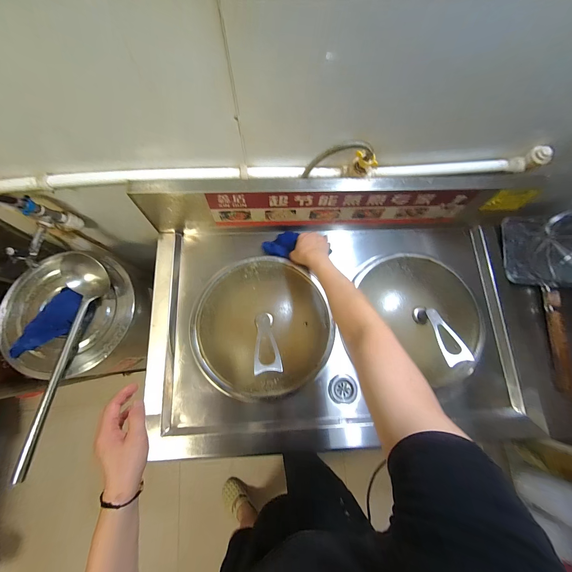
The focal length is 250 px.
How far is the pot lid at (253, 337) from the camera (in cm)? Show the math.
Endpoints: (189, 328), (335, 328)
True span ≈ 31.3 cm
Apparent span = 335 - 189 = 146 px
Depth = focal length * true span / apparent span = 250 * 31.3 / 146 = 53.6 cm
